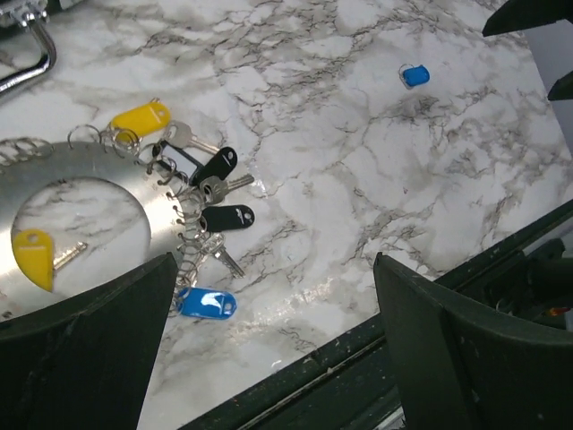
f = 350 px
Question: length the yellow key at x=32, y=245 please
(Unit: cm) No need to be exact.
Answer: Somewhere around 3 centimetres.

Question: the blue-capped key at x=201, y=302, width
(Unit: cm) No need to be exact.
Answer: 2 centimetres or so.

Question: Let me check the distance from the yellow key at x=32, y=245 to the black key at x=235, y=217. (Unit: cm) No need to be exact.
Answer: I get 14 centimetres.

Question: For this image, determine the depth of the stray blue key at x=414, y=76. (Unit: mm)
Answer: Somewhere near 443 millimetres.

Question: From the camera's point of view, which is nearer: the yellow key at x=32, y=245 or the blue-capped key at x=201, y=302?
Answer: That's the yellow key.

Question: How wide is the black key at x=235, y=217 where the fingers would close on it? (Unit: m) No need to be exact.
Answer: 0.02 metres

